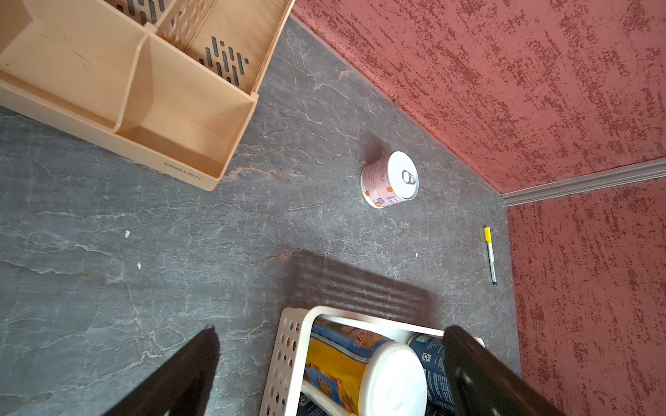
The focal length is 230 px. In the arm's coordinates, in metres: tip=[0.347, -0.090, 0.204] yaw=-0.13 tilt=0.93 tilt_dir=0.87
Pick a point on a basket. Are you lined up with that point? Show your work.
Basket: pixel (151, 88)
Going straight down, the gripper lands at: (223, 301)
Offset right in the picture ~ -0.091 m
Offset up in the picture ~ 0.179 m
Picture right, in the arm's axes = (cos(yaw), sin(yaw)) = (cos(-0.13), sin(-0.13)) = (0.992, -0.130)
Picture up, in the arm's axes = (-sin(yaw), cos(yaw)) = (0.130, 0.992)
Move = offset right * picture right + offset up * picture up = -0.091 * (0.992, -0.130) + 0.179 * (0.130, 0.992) = (-0.067, 0.189) m
Goal = tip + move = (0.347, -0.090) + (-0.067, 0.189) = (0.280, 0.099) m
Length of the move = sqrt((-0.067)**2 + 0.189**2) = 0.201 m
Lined up (within 0.02 m)? 0.201 >= 0.02, so no
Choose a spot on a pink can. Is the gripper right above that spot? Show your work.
Pink can: pixel (389, 178)
Going straight down, the gripper lands at: (223, 301)
Offset right in the picture ~ 0.202 m
Offset up in the picture ~ 0.155 m
Picture right, in the arm's axes = (cos(yaw), sin(yaw)) = (cos(-0.13), sin(-0.13)) = (0.992, -0.130)
Picture up, in the arm's axes = (-sin(yaw), cos(yaw)) = (0.130, 0.992)
Move = offset right * picture right + offset up * picture up = 0.202 * (0.992, -0.130) + 0.155 * (0.130, 0.992) = (0.221, 0.128) m
Goal = tip + move = (0.347, -0.090) + (0.221, 0.128) = (0.568, 0.038) m
Length of the move = sqrt(0.221**2 + 0.128**2) = 0.255 m
Lined up (within 0.02 m)? 0.255 >= 0.02, so no
